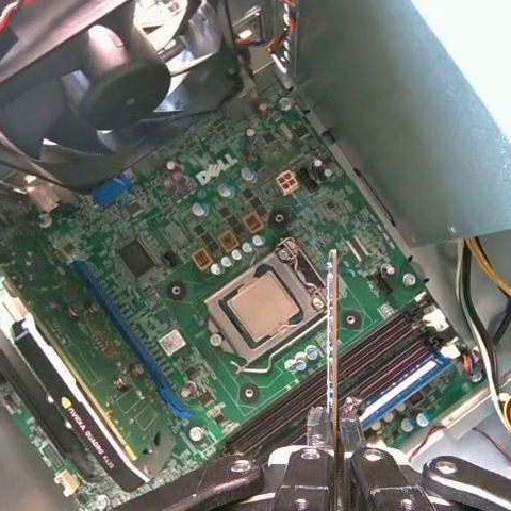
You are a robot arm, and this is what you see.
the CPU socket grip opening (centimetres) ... 7
